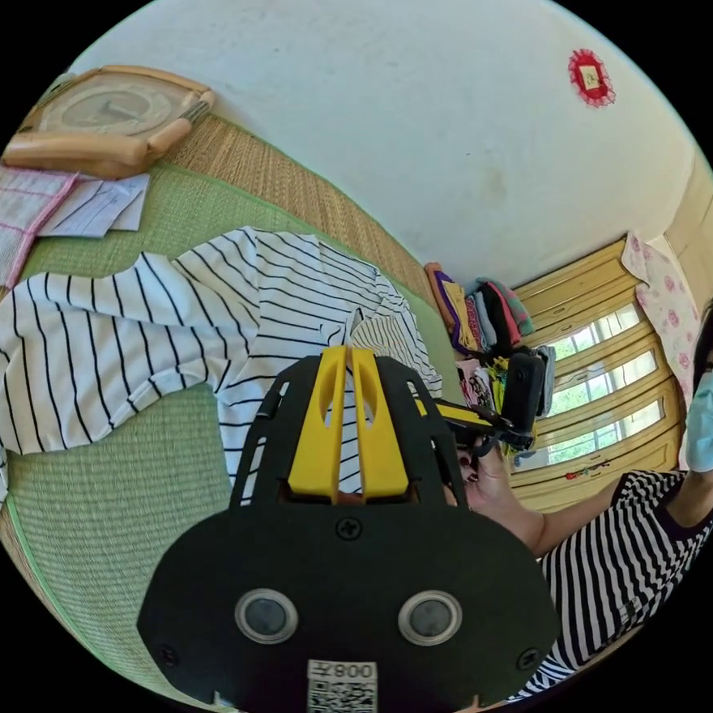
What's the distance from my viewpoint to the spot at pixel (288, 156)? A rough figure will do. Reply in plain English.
Measured from the camera, the spot at pixel (288, 156) is 57 centimeters away.
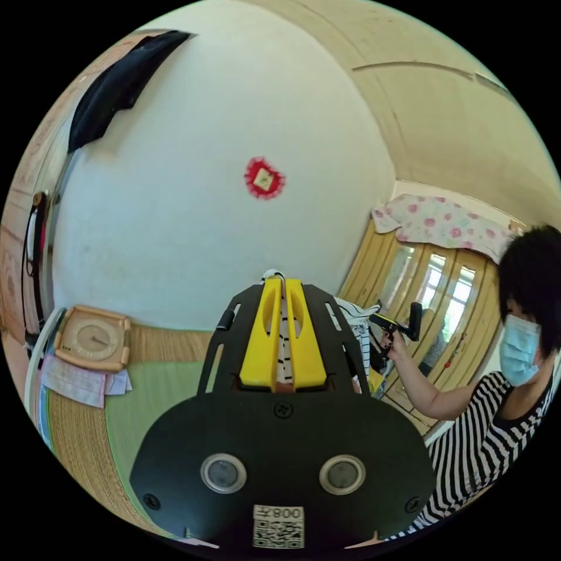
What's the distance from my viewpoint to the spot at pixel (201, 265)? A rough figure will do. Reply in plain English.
Measured from the camera, the spot at pixel (201, 265) is 102 centimeters away.
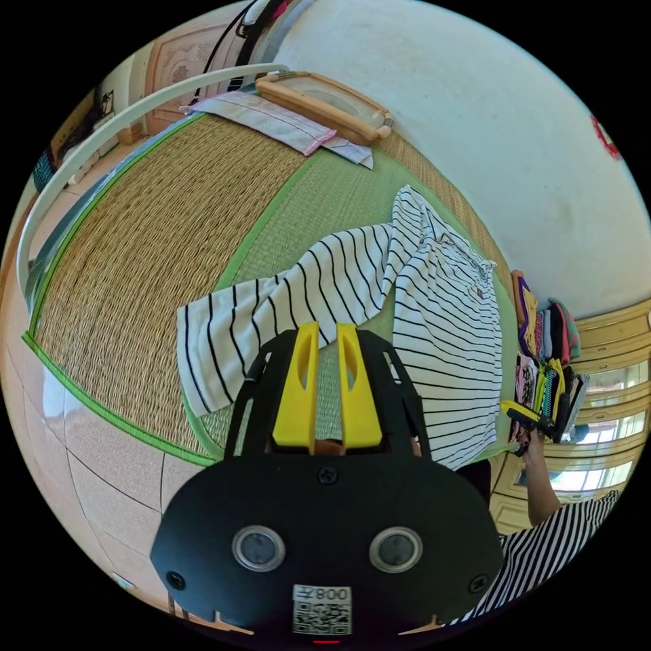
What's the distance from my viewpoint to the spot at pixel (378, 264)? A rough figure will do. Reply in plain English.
Measured from the camera, the spot at pixel (378, 264) is 36 centimeters away.
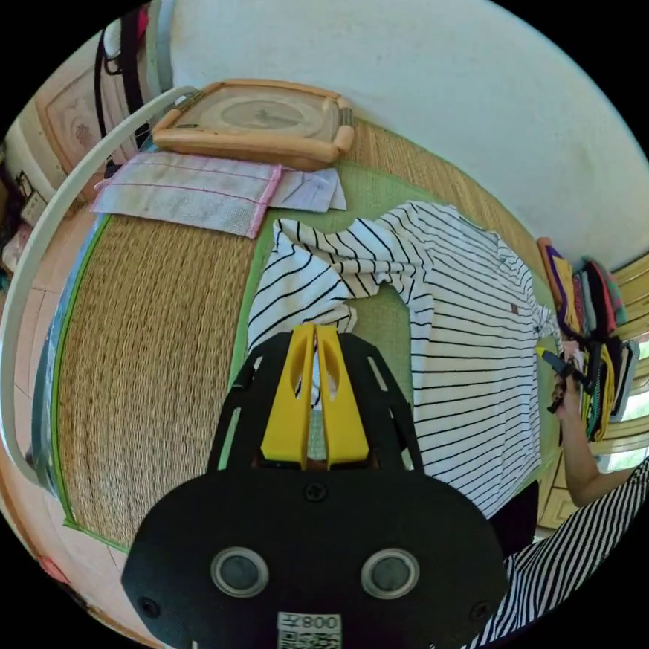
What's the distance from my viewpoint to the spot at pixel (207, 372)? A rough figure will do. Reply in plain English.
Measured from the camera, the spot at pixel (207, 372) is 27 centimeters away.
